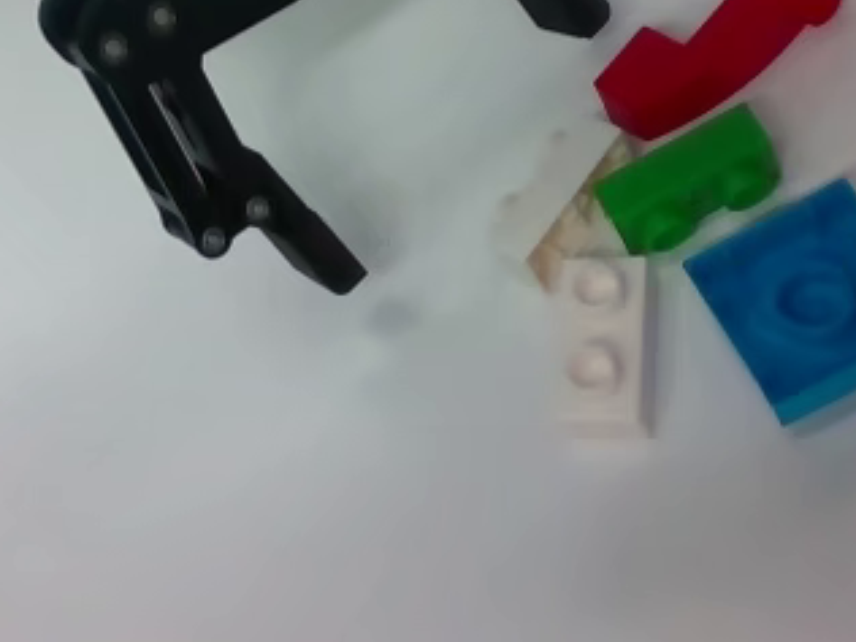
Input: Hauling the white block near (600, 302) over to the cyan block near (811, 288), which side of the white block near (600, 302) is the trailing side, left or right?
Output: left
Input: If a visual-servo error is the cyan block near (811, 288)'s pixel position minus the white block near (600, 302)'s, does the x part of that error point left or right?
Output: right
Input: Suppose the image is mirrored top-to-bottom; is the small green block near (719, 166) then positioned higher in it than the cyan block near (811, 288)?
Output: no
